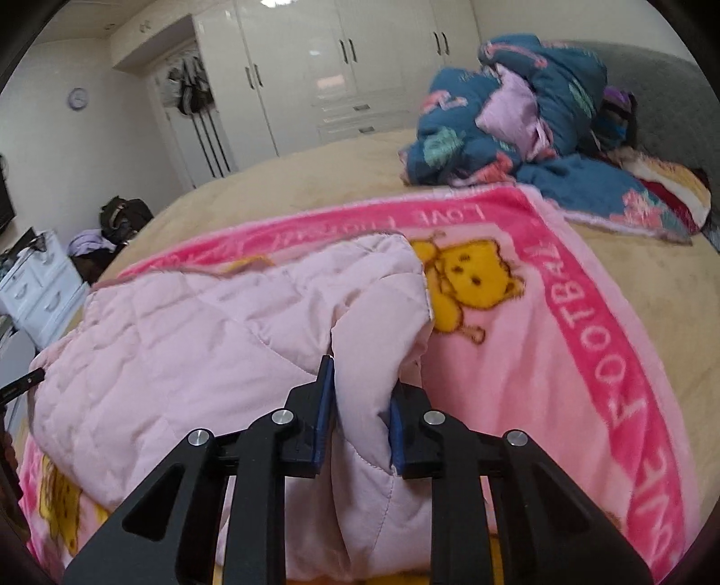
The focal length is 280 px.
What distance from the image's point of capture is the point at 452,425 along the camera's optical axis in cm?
7.0

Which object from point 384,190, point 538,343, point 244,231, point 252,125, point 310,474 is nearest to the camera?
point 310,474

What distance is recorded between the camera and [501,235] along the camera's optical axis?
36.4 centimetres

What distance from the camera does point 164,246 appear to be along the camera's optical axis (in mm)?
692

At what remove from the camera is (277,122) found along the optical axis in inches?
76.01

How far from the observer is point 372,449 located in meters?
0.080

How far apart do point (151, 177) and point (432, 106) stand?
289.2 centimetres

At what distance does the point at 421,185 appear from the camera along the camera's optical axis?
58.2cm

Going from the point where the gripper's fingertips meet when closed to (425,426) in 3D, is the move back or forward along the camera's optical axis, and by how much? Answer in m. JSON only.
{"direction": "back", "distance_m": 0.058}

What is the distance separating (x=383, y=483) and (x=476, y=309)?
0.237m

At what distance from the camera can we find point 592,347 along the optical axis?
0.197 meters

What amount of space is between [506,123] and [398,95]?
1861 millimetres

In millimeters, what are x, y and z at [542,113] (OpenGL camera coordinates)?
(471, 465, -471)

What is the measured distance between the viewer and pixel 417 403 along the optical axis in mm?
85

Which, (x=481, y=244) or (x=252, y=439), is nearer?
(x=252, y=439)

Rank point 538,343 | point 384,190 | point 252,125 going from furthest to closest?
point 252,125
point 384,190
point 538,343

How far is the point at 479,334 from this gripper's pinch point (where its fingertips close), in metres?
0.166

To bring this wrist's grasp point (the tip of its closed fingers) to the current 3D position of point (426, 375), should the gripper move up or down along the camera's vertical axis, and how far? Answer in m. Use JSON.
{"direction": "down", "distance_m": 0.034}

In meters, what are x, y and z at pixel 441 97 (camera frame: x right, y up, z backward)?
(0.241, 0.572, -0.623)

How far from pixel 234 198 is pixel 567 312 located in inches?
38.88

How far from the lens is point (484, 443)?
6.6 centimetres

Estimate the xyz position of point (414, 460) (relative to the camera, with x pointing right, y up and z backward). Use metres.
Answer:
(0.015, -0.043, -0.062)

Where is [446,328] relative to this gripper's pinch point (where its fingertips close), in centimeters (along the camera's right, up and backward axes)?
(8.7, 0.4, -13.6)

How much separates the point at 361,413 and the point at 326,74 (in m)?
2.449

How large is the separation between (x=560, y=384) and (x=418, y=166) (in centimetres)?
51.6

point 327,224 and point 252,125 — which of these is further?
point 252,125

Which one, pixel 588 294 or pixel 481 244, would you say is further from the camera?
pixel 481 244
